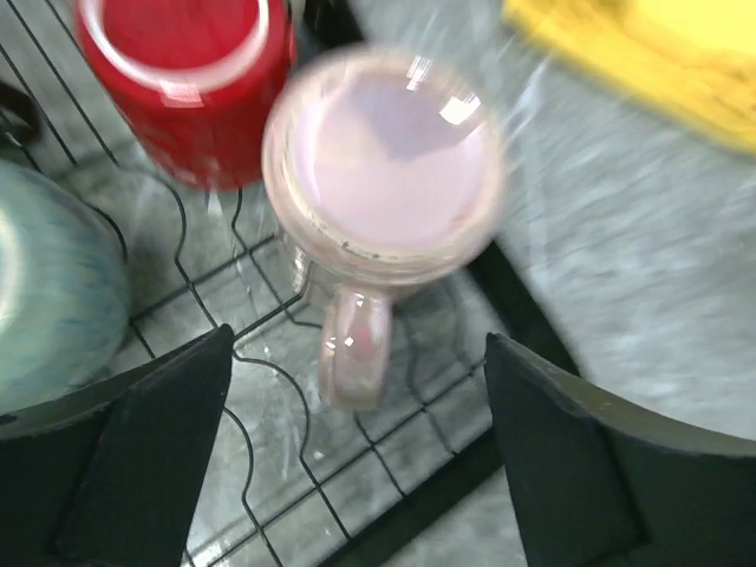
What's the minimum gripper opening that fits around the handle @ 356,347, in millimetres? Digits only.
25
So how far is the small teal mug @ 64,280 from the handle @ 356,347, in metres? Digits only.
0.110
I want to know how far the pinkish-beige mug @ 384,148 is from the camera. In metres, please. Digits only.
0.152
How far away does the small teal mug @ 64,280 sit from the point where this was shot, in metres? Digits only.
0.168
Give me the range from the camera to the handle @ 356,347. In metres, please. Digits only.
0.163
